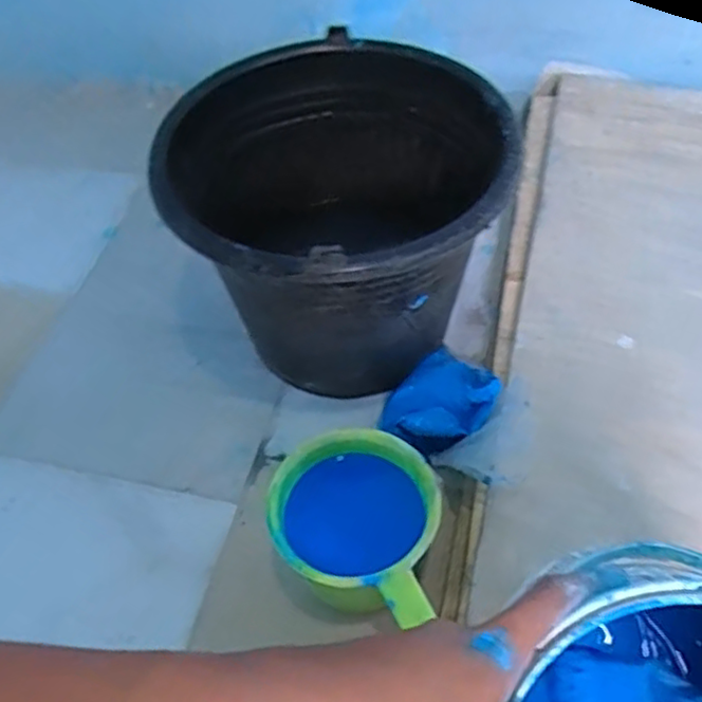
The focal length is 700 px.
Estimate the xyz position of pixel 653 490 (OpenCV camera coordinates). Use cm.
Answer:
(25.0, 11.5, 57.9)

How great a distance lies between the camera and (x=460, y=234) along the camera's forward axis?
1.778 ft

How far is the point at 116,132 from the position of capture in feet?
3.39

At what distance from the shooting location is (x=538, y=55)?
0.91 m

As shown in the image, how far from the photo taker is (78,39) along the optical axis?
1.02 metres

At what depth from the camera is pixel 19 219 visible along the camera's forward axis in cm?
96.8

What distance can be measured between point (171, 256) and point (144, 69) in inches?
13.57

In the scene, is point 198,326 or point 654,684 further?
point 198,326

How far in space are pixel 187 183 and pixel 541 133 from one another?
443 millimetres

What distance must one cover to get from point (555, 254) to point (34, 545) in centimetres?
59.5

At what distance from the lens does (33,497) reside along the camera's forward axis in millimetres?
704

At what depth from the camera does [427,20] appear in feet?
2.88

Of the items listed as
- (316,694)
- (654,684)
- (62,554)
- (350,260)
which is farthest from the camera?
(62,554)

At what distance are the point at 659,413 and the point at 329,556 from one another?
0.32m

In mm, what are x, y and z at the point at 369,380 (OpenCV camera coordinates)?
(19, 29, 707)

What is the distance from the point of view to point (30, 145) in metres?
1.02

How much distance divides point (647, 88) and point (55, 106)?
815 mm

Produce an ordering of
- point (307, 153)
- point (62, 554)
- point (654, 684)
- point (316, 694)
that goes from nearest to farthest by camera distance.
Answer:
point (316, 694) → point (654, 684) → point (62, 554) → point (307, 153)

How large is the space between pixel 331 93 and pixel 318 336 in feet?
0.86

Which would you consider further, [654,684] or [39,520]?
[39,520]

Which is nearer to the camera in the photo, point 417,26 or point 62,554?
point 62,554

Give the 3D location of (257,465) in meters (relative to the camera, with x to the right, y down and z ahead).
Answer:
(-0.094, 0.115, 0.704)

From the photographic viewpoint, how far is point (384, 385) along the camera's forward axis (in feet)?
2.37
